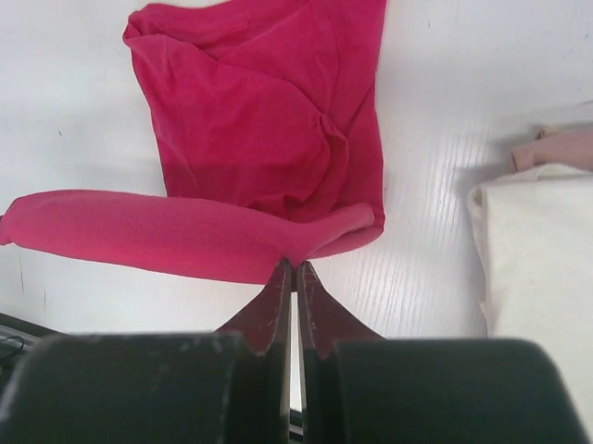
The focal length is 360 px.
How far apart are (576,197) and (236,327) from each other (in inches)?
9.19

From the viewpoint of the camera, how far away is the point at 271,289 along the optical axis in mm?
109

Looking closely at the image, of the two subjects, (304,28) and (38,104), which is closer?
(304,28)

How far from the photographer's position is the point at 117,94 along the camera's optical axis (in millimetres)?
386

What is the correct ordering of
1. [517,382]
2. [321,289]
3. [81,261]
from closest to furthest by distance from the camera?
[517,382], [321,289], [81,261]

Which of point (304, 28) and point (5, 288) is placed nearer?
point (304, 28)

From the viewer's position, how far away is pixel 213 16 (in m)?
0.333

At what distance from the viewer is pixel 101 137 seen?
403 mm

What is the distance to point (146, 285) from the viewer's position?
425mm

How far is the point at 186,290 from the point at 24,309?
27.9cm

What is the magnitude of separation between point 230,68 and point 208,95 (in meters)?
0.033

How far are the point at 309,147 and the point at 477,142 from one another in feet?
0.458

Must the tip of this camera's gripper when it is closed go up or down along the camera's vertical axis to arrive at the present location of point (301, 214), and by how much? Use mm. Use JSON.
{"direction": "up", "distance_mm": 29}

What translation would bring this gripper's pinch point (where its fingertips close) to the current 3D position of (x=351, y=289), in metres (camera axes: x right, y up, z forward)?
(0.054, -0.044, 0.202)

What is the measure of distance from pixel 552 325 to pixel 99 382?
11.21 inches

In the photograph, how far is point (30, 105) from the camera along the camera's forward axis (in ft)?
1.400

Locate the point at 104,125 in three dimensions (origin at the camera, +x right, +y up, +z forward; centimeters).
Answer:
(-21.5, 11.3, 39.9)

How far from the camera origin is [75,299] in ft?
1.533

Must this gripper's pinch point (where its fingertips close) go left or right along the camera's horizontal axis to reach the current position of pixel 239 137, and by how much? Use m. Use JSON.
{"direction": "left", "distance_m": 0.054}

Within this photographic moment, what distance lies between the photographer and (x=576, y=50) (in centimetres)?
26.3

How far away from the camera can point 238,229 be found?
144mm

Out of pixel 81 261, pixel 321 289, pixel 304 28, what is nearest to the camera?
pixel 321 289

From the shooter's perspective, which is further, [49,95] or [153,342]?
[49,95]

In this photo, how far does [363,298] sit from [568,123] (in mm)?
220

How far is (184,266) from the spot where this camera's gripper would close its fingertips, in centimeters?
4.7

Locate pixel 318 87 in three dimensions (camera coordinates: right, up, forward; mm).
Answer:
(18, 122, 315)

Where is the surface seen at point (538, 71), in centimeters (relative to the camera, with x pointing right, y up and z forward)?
(18.3, 11.8, 27.2)
